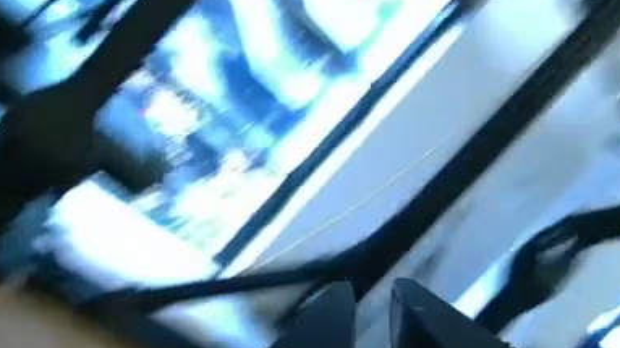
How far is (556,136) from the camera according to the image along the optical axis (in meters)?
2.126

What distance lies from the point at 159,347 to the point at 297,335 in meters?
0.524

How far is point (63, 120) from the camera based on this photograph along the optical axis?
1.544ft

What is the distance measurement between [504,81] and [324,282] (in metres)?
1.437

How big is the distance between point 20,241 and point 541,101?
1.861 ft

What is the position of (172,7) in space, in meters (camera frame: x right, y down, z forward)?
(-0.121, -0.146, 0.472)

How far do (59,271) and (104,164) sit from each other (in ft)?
0.384

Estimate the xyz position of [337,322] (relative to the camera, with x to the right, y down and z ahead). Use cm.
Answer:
(0.4, 2.3, 8.0)

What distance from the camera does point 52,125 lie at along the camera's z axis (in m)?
0.469

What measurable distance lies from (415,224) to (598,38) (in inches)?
11.53

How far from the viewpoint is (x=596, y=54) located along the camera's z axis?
0.603 meters

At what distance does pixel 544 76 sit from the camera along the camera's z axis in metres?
0.597

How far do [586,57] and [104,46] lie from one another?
51.1 centimetres

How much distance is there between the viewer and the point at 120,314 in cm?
54.2

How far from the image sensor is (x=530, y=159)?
6.979 feet

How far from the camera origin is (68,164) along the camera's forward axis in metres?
0.480

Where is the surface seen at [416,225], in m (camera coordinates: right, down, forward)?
(0.127, 0.062, 0.621)

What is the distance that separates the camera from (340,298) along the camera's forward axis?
92 millimetres
